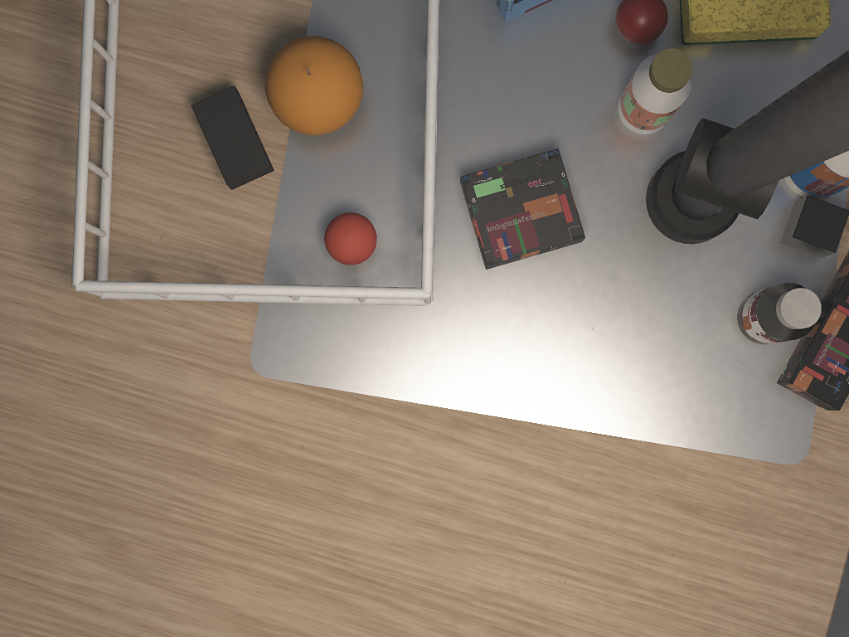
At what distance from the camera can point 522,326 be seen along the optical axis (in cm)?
101.2

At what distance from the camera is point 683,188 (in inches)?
34.19

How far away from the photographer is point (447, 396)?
1009mm

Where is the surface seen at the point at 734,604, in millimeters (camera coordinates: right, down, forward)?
(252, 232, 996)

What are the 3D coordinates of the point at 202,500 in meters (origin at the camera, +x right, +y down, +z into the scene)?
(-0.182, 0.150, 1.007)

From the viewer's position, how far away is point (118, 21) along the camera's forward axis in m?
1.028

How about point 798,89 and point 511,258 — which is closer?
point 798,89

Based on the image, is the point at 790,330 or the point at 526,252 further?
the point at 526,252

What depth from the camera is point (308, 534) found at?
100.4 cm

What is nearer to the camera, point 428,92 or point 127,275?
point 428,92

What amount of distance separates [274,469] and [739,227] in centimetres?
43.4

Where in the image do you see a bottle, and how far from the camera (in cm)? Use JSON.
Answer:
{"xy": [778, 313], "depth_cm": 91.3}

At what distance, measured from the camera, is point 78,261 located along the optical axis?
941 millimetres

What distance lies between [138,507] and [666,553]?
435 millimetres

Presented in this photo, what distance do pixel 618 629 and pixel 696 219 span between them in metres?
0.337

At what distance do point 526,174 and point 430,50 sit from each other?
128mm

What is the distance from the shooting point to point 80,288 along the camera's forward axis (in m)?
0.940

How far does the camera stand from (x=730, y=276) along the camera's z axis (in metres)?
1.013
